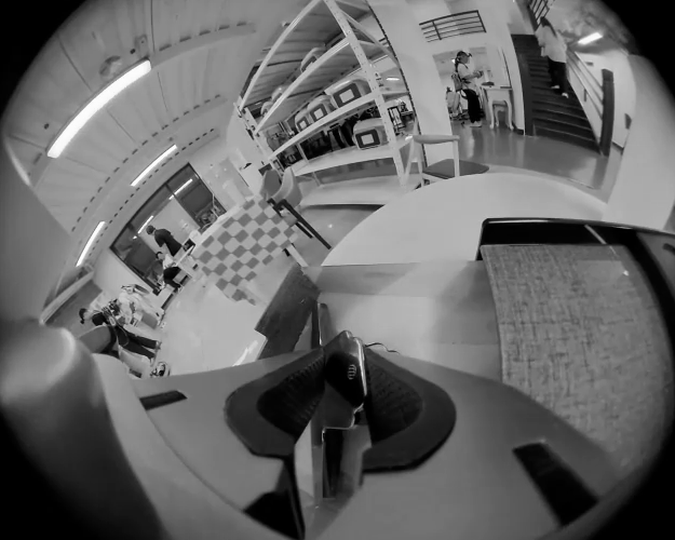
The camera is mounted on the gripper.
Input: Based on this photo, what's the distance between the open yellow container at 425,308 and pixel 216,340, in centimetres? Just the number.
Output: 213.3
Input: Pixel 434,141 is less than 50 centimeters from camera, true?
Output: no
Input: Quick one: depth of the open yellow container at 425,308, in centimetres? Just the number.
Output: 13.5
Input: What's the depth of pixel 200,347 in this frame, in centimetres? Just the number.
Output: 156.5
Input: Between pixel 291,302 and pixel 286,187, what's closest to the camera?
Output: pixel 291,302
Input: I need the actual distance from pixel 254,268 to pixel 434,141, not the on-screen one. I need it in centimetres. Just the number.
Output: 148.0
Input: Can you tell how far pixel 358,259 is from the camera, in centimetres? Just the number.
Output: 23.7
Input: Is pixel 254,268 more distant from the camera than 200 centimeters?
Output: no
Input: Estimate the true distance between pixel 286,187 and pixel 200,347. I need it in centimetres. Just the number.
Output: 210.9
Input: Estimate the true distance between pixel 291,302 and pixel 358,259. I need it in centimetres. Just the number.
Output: 11.7
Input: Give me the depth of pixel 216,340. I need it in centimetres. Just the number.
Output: 151.1
